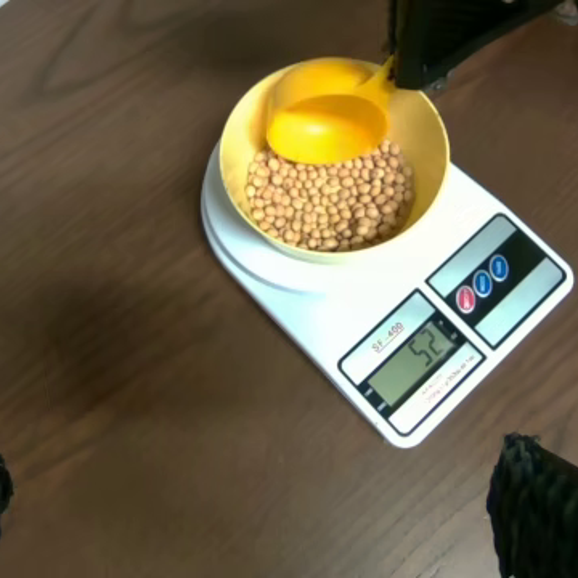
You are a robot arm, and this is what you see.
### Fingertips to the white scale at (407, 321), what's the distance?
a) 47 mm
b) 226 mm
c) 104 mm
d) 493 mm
b) 226 mm

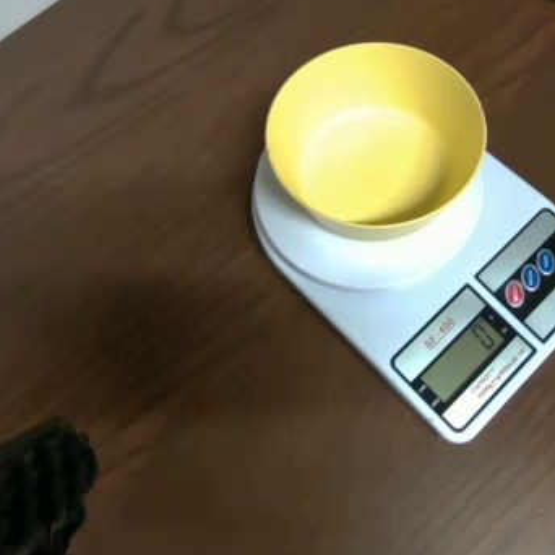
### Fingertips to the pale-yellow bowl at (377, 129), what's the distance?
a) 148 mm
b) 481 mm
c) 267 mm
c) 267 mm

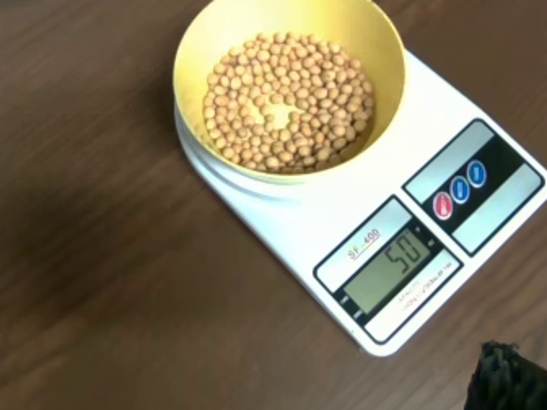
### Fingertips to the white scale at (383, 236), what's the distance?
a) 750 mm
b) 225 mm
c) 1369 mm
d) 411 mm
b) 225 mm

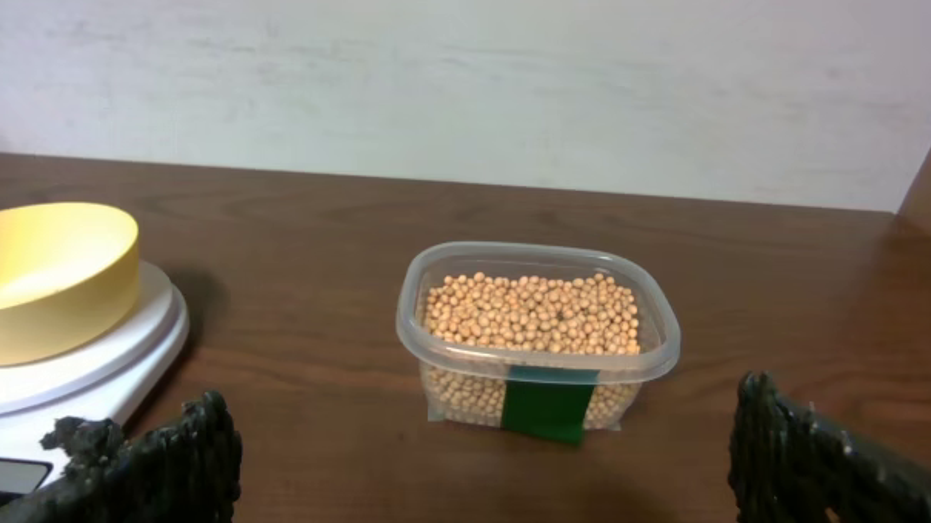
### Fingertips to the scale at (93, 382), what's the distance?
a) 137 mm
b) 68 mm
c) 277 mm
c) 277 mm

